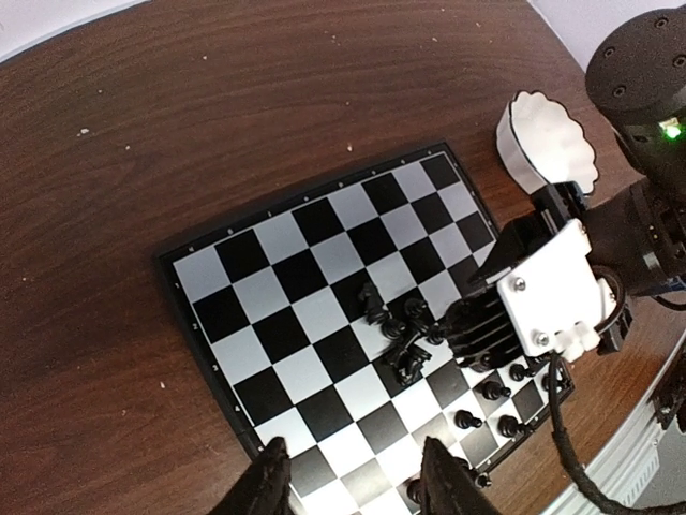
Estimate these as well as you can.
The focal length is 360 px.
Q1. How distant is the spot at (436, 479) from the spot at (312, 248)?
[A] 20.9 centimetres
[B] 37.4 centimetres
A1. A

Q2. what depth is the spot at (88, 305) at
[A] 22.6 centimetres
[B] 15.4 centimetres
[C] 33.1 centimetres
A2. A

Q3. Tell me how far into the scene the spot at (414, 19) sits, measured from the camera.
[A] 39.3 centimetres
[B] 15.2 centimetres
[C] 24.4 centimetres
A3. A

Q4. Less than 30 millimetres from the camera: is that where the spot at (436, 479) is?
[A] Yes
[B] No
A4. B

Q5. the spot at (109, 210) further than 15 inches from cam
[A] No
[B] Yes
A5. A

